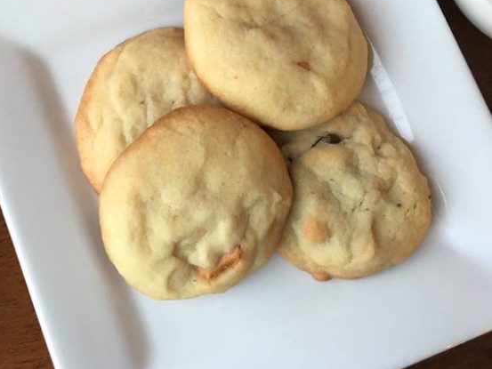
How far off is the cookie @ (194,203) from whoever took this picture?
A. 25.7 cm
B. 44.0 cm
B

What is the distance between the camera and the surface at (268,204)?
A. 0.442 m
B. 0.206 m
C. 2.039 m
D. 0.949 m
A

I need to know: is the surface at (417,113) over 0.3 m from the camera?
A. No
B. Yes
B

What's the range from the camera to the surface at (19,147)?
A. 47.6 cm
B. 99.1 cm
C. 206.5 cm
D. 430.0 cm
A

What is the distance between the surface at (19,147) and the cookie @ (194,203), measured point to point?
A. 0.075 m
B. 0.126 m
A

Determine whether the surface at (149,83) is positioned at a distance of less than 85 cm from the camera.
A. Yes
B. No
A

